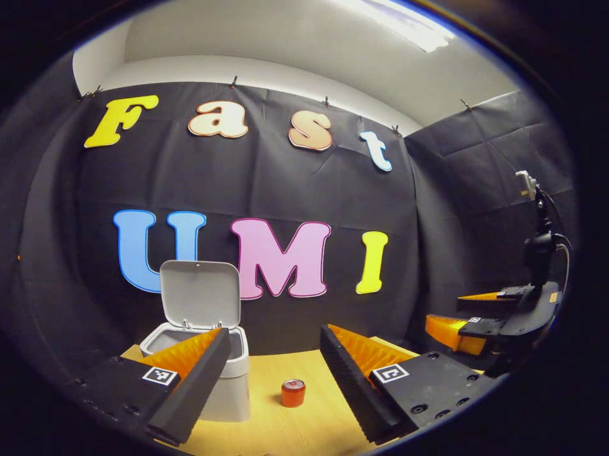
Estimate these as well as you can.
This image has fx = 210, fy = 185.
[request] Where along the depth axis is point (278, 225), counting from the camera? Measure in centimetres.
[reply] 69.1 centimetres.
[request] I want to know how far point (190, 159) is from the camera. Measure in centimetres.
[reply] 58.9 centimetres.
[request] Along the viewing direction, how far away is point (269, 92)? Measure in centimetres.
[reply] 73.5 centimetres.
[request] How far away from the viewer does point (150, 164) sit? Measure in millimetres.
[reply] 525 millimetres.
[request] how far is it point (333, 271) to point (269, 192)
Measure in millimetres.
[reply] 407 millimetres.
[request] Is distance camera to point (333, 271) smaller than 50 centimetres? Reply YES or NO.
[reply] NO.
